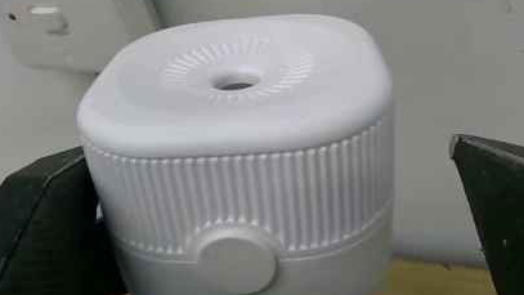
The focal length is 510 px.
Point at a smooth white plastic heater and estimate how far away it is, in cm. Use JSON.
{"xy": [236, 134], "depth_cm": 6.9}
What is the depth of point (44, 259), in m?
0.07
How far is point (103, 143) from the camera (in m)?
0.07
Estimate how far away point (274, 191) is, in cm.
7.1
